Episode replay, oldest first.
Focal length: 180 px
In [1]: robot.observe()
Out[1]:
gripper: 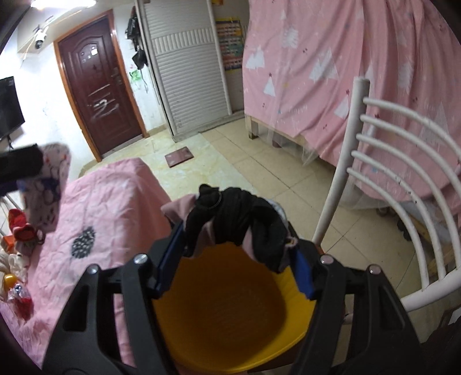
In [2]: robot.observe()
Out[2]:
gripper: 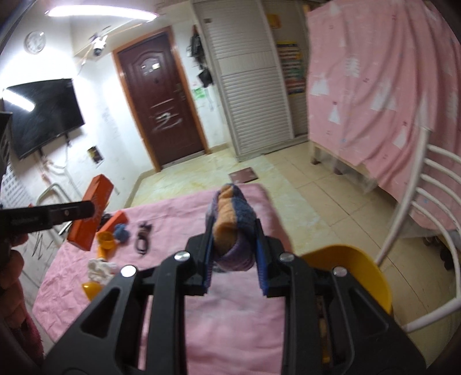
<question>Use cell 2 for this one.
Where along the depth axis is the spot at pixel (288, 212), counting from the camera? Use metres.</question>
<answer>about 1.29 metres</answer>
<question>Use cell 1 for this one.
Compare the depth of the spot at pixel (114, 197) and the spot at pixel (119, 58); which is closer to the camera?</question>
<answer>the spot at pixel (114, 197)</answer>
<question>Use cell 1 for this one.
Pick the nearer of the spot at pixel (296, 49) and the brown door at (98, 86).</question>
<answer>the spot at pixel (296, 49)</answer>
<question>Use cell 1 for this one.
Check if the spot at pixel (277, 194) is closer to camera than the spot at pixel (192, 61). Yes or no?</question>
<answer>yes</answer>
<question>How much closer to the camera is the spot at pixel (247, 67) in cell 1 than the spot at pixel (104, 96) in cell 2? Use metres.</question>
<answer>0.52 metres</answer>
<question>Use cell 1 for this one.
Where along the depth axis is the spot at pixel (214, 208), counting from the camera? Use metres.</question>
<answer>about 0.11 metres</answer>
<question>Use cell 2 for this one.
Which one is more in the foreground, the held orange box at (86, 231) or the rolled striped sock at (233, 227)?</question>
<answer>the rolled striped sock</answer>
